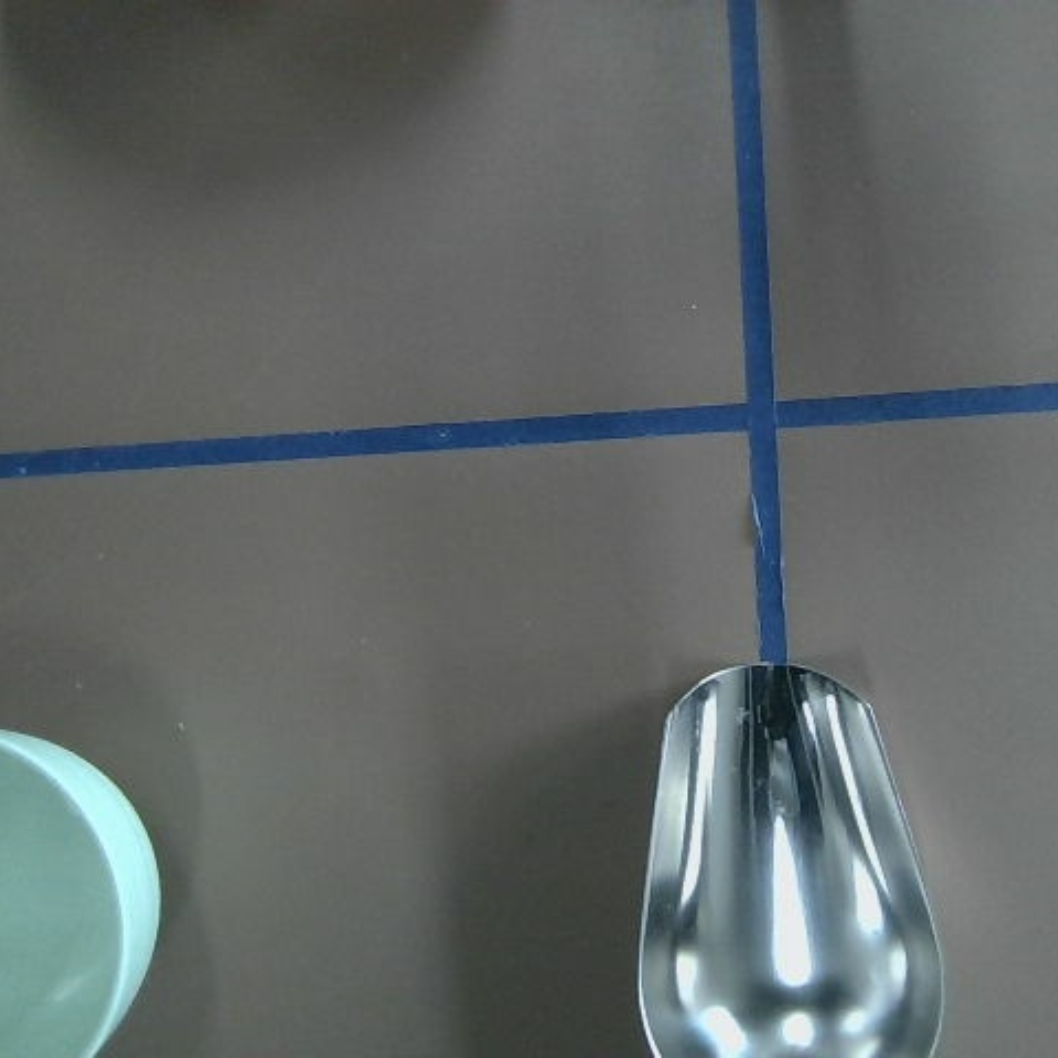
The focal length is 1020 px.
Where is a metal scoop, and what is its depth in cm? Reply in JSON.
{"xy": [787, 942], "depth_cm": 33.8}
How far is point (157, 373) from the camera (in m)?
0.395
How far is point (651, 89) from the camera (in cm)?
37.8
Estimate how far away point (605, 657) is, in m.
0.376
